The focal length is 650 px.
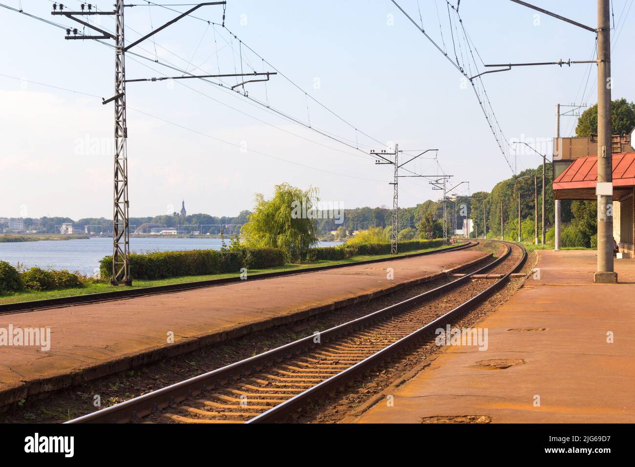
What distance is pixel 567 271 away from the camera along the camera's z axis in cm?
3122

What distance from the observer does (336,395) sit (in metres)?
9.19

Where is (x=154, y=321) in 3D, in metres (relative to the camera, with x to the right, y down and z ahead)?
(-3.59, 1.94, 14.24)

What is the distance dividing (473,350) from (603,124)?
1351 centimetres

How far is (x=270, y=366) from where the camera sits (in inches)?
444

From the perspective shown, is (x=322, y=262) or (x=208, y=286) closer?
(x=208, y=286)

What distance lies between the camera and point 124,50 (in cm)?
2253

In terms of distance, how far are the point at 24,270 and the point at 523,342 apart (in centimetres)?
1871

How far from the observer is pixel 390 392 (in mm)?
8984

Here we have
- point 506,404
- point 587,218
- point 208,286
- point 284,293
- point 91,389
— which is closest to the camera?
point 506,404

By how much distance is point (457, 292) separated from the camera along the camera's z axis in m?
26.5

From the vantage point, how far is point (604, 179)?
2236cm

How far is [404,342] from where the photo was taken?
13.2m

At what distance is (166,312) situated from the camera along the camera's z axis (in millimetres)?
15844

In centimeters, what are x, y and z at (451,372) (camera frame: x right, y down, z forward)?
(208, 215, 1005)

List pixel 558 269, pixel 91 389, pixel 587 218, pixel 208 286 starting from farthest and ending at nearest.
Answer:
pixel 587 218
pixel 558 269
pixel 208 286
pixel 91 389

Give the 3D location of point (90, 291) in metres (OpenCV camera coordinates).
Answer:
(-7.66, 1.95, 21.91)

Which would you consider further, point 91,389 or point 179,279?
point 179,279

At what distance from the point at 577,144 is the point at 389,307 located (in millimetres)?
44098

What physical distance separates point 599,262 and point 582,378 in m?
16.7

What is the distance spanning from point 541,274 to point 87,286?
66.3ft

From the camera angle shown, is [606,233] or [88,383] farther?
[606,233]
